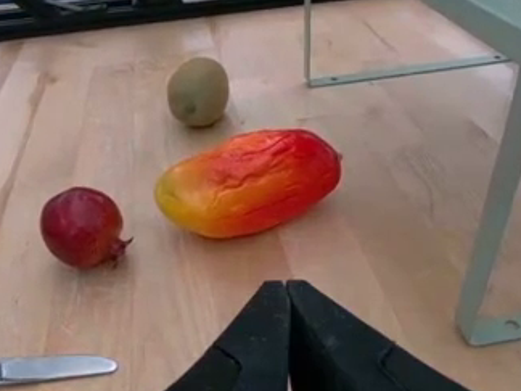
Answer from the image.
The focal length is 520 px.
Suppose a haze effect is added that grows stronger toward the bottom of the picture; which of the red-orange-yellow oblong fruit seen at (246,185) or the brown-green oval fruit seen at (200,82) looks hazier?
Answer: The red-orange-yellow oblong fruit
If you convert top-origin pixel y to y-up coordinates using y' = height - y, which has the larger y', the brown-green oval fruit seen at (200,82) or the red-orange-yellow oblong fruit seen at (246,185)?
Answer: The brown-green oval fruit
